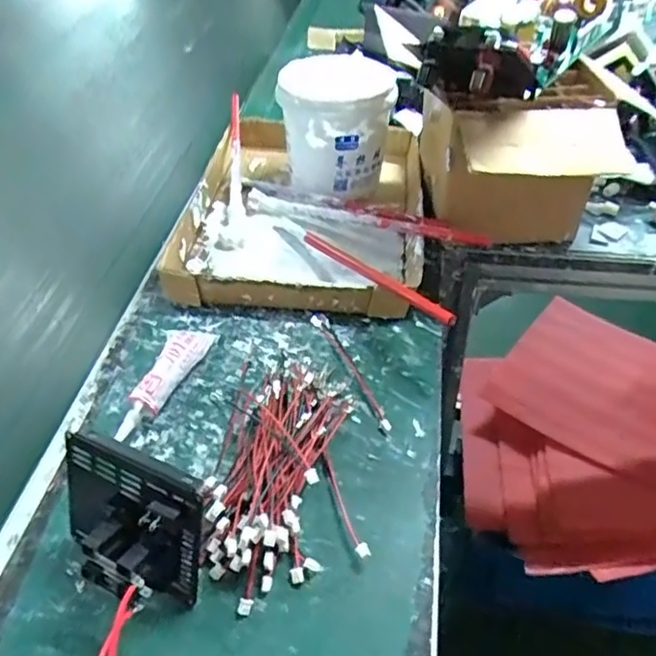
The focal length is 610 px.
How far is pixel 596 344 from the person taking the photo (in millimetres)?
1068

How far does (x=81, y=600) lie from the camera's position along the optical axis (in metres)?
0.371

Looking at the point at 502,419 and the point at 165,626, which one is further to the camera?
the point at 502,419

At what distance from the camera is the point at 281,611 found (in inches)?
14.39

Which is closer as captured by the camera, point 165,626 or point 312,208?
point 165,626

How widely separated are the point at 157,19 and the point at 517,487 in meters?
1.121

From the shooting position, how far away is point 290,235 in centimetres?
63.8

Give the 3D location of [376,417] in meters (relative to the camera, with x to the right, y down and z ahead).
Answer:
(0.037, 0.068, 0.467)

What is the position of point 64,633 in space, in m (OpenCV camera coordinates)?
(-0.154, 0.179, 0.359)

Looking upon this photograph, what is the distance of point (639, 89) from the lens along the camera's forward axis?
0.619 metres

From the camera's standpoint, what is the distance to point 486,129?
0.508 meters

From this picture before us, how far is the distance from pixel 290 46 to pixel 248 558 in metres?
0.909

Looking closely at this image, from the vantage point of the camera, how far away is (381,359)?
51.4 centimetres

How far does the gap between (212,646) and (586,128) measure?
49.8 cm

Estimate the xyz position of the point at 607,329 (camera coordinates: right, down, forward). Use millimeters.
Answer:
(494, 4, 1083)

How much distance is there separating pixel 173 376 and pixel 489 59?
0.345m

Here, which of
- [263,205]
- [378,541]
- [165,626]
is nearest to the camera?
[165,626]

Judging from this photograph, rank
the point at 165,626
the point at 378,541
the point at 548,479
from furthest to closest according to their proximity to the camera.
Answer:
the point at 548,479, the point at 378,541, the point at 165,626

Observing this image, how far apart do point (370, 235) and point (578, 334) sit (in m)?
0.609

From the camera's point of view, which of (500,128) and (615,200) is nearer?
(500,128)

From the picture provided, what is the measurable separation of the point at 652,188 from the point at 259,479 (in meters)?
0.520

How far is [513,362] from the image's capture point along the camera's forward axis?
3.553ft

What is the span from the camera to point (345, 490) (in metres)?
0.422
